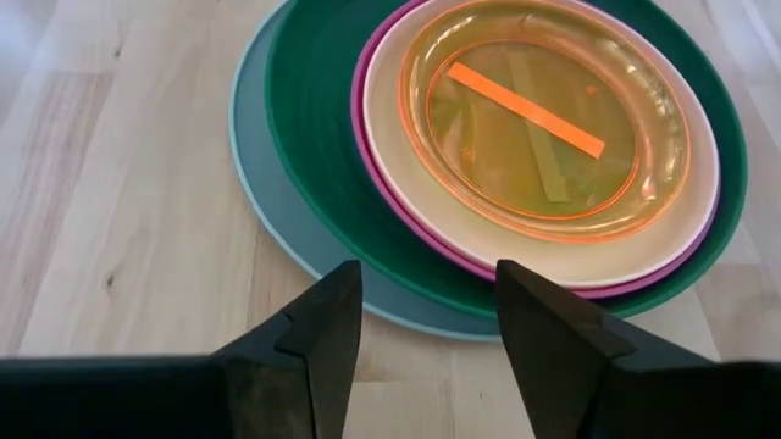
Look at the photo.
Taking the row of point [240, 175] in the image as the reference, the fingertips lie below it.
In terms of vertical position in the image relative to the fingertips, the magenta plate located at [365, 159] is further up.
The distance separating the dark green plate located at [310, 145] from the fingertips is 11 cm.
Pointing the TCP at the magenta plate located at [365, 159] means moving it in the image up.
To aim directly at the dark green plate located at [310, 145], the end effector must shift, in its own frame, up.
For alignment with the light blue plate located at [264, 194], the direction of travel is left.
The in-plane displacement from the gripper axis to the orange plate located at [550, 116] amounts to 8 cm to the right and 3 cm up.
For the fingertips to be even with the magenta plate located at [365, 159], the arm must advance 8 cm.
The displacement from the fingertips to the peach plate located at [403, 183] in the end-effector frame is 0 cm to the left, 1 cm up and 8 cm forward.
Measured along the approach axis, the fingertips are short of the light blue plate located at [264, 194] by 9 cm.
